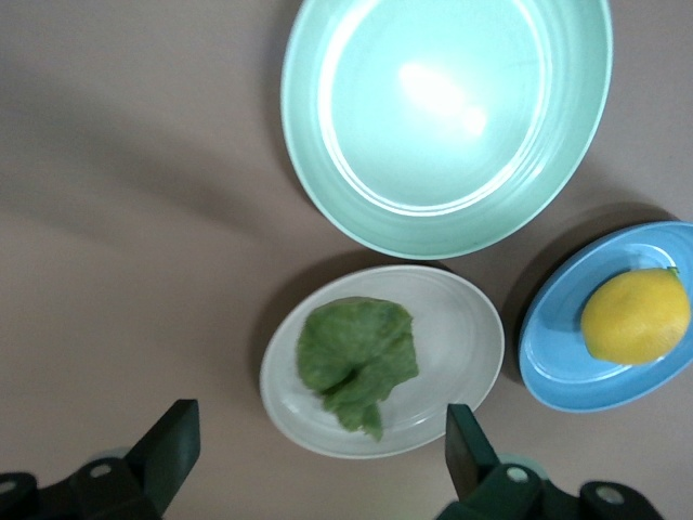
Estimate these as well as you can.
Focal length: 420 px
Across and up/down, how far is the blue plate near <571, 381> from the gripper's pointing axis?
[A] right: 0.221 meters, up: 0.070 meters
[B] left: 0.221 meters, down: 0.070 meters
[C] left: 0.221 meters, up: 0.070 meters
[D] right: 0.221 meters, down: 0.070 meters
D

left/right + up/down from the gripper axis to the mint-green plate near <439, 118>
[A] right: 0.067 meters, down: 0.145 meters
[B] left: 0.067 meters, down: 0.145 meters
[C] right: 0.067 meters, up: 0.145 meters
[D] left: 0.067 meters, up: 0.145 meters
C

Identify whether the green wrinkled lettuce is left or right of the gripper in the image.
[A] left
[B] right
B

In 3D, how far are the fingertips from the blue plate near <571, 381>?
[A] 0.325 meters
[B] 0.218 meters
A

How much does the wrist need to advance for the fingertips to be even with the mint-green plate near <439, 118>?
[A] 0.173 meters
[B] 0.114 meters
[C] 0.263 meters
B

